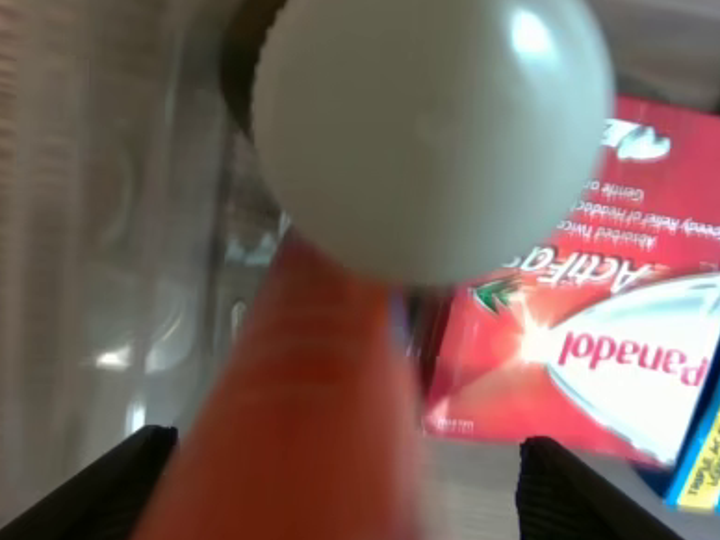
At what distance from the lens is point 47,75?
15.0 cm

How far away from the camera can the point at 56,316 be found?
6.76 inches

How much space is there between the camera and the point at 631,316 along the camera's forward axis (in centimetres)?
14.5

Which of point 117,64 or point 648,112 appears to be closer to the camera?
point 648,112

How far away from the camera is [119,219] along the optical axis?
0.164m

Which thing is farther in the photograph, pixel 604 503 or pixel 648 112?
pixel 648 112

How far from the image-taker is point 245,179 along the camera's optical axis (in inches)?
6.39

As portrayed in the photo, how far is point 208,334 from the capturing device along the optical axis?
6.96 inches

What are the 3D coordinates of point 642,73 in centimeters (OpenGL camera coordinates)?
(7.5, 5.3, -16.0)

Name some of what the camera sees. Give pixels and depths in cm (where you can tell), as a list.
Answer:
- Panadol box (585, 338): 14.6 cm
- pale round cap (433, 97)
- container (102, 190): 16.1 cm
- orange bottle (307, 394)

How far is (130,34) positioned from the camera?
0.148 m

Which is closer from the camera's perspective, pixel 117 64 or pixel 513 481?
pixel 117 64

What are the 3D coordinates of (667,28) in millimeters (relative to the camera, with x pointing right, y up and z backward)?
(81, 63, -157)

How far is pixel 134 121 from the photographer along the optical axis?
0.155 metres

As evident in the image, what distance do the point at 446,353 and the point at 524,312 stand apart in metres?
0.020

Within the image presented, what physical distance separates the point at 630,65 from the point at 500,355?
85 millimetres

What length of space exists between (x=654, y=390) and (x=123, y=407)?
14.9 centimetres

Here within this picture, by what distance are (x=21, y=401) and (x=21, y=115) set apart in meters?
0.086
